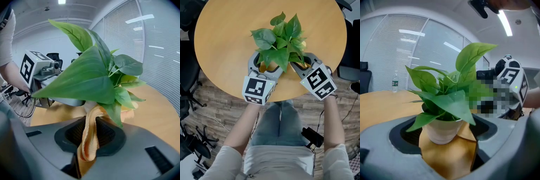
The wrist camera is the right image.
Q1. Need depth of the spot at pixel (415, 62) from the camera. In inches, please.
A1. Around 28.3 inches.

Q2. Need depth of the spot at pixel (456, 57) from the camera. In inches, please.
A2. Around 44.5 inches.

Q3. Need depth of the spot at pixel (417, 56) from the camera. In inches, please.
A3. Around 28.1 inches.

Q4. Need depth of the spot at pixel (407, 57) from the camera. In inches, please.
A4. Around 24.8 inches.

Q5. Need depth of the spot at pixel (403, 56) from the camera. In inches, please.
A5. Around 23.2 inches.

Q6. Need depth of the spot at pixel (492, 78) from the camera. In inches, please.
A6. Around 25.2 inches.

